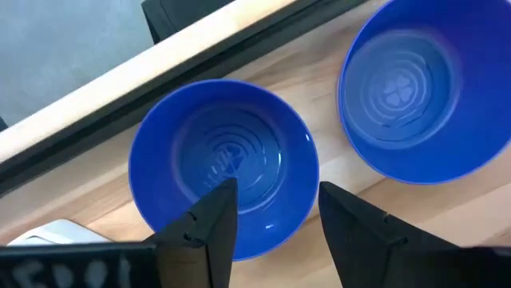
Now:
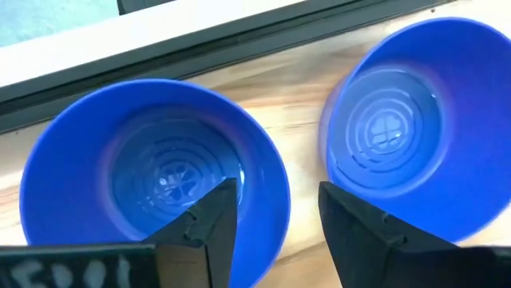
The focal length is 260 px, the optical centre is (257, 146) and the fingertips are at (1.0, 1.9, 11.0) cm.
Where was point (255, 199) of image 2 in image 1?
[289, 168]
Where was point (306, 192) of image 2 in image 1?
[334, 152]
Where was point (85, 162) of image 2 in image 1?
[161, 152]
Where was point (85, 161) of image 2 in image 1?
[161, 152]
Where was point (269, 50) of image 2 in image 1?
[285, 40]
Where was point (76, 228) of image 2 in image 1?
[163, 201]
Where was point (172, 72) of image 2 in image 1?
[213, 73]
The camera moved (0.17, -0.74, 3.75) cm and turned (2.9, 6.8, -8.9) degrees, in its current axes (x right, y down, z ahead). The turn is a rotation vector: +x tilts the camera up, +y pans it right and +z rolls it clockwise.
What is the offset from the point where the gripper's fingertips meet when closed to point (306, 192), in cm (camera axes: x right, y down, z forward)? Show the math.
Same point in image 1: (334, 152)
Lens distortion: small
With the camera's turn undone = (334, 152) rotated by (-2.9, -6.8, 8.9) degrees = (299, 174)
Shift in y = 174 − 192 = -18 px
Pixels from centre = 174 − 146 = 28 px
Depth = (focal length × move down − pixels from centre × move ahead) / shift = (260 × (-0.74) − 28 × 3.75) / (-18) = (-192.4 − 105) / (-18) = -297.4 / (-18) = 16.5 cm
Right of the camera = (x − centre x) × depth / focal length = (306 − 257) × 16.5 / 260 = 3.1 cm
Down from the camera = (y − centre y) × depth / focal length = (192 − 146) × 16.5 / 260 = 2.9 cm
Offset = (right, down, depth) − fingertips = (3.1, 2.9, 16.5) − (1.0, 1.9, 11.0) = (2.1, 1.0, 5.5) cm
Would the fingertips close on that exact spot? no
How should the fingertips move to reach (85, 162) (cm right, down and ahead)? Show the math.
Same point in image 1: (161, 152)
Lens distortion: small
With the camera's turn undone = (161, 152) rotated by (-2.9, -6.8, 8.9) degrees = (123, 148)
Shift in x = 123 − 85 = 38 px
Pixels from centre = 123 − 257 = -134 px
Depth = (focal length × move right − pixels from centre × move ahead) / shift = (260 × 0.17 − (-134) × 3.75) / 38 = (44.2 − (-502.5)) / 38 = 546.7 / 38 = 14.4 cm
Right of the camera ≈ -9.7 cm
Down from the camera ≈ 0.8 cm
Offset = (right, down, depth) − fingertips = (-9.7, 0.8, 14.4) − (1.0, 1.9, 11.0) = (-10.7, -1.1, 3.4) cm
Would the fingertips close on that exact spot? no
